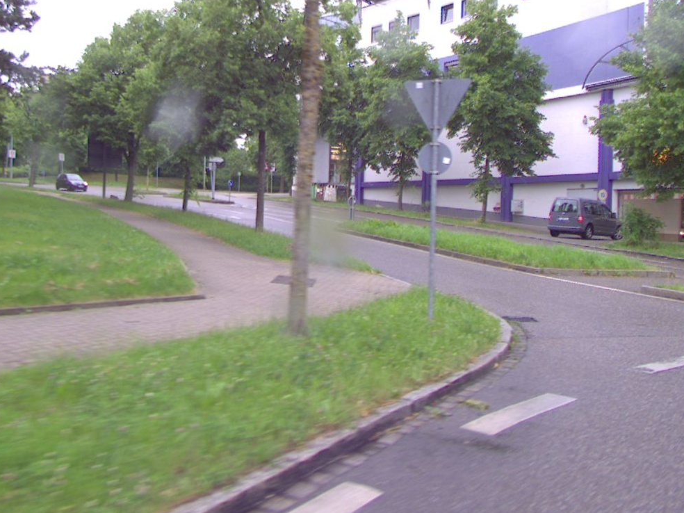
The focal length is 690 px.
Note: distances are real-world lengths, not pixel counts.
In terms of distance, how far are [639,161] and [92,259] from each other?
81.4ft

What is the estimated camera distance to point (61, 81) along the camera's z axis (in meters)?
36.2

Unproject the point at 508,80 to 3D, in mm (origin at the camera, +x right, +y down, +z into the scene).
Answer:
(8515, -8880, 37276)

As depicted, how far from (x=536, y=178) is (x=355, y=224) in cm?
2073

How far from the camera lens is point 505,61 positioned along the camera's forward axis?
38195 millimetres

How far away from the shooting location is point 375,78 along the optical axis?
44699mm

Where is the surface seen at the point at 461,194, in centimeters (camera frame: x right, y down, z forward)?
(816, -420, 4986)

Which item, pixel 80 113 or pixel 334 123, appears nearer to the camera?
pixel 80 113

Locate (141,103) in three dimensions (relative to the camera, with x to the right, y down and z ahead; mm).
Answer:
(-8509, -6247, 28127)

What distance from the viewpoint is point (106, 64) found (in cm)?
3632

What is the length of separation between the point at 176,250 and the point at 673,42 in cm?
2112

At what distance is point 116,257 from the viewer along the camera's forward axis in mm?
10225

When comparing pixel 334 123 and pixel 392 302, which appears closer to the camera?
pixel 392 302

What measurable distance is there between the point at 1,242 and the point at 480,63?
31.6 metres

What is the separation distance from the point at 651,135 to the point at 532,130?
11.8 metres

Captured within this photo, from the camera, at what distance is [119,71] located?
36975 millimetres

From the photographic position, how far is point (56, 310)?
295 inches

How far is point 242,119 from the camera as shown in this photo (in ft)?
64.3

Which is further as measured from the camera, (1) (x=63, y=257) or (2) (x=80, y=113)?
(2) (x=80, y=113)

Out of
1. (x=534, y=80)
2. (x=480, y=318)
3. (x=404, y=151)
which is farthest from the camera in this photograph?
(x=404, y=151)

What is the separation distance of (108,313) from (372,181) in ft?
160

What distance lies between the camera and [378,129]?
45586 millimetres

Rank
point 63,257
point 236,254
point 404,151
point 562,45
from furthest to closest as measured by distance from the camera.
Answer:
1. point 404,151
2. point 562,45
3. point 236,254
4. point 63,257
